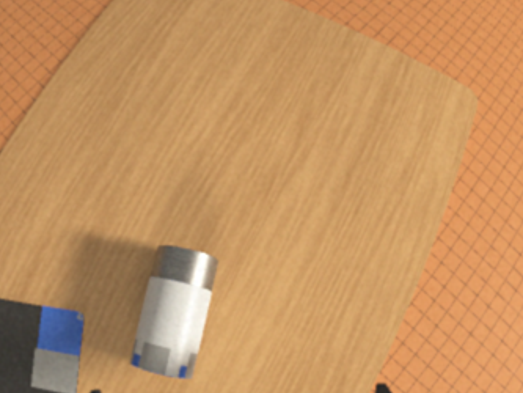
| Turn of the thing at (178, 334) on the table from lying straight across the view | 79 degrees |
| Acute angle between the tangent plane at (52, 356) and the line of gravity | 90 degrees |
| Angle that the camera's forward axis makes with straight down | 18 degrees |
